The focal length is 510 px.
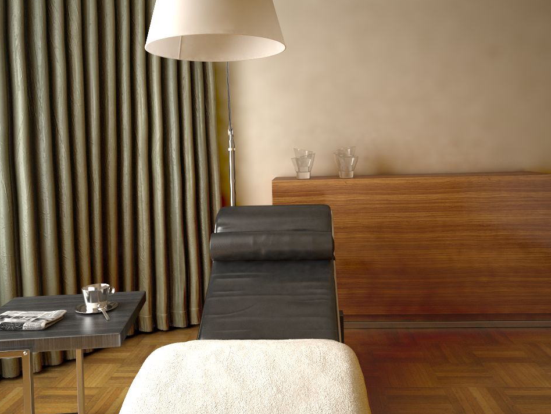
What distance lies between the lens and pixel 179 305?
10.4ft

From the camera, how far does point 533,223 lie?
3.00 metres

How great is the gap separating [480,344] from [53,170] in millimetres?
2464

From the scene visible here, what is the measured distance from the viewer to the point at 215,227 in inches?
99.4

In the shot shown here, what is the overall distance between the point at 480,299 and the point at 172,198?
1.93 metres

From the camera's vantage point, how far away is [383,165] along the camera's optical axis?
3452 mm

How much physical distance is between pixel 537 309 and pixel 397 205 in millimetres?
1017

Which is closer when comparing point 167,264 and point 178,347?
point 178,347

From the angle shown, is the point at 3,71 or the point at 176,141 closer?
the point at 3,71

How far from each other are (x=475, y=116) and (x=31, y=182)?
271 centimetres

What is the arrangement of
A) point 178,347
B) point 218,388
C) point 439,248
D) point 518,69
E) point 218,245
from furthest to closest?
point 518,69 → point 439,248 → point 218,245 → point 178,347 → point 218,388

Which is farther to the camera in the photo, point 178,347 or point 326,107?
point 326,107

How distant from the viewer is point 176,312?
126 inches

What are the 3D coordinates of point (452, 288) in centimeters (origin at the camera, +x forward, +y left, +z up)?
(307, -105, -48)

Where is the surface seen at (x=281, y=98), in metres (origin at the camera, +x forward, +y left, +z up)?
(3.44, -0.04, 0.74)

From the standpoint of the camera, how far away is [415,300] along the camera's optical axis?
309 cm

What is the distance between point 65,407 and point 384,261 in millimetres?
1819

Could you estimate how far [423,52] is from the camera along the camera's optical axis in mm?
3350

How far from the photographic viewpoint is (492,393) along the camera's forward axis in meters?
2.30

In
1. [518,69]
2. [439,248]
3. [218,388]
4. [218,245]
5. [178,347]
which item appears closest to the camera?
[218,388]

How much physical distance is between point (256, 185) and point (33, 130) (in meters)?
1.46

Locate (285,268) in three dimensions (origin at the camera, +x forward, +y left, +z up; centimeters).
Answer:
(238, -4, -28)

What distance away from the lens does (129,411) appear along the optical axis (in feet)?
4.27
